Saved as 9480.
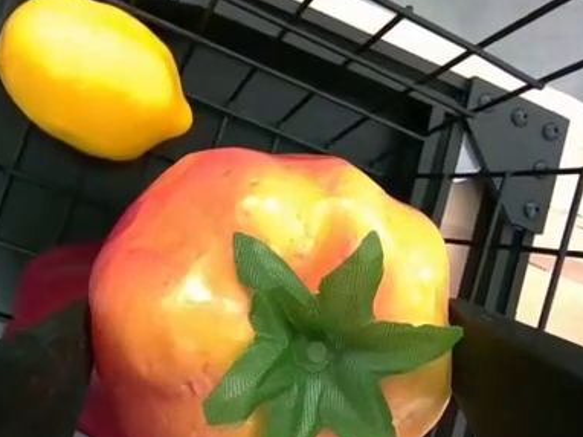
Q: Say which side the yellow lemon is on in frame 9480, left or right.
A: left
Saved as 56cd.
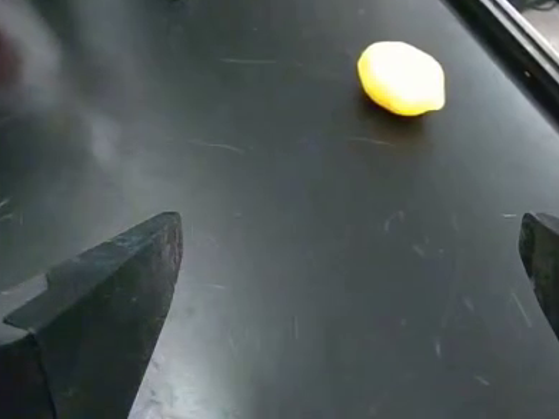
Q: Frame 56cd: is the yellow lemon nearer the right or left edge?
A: right
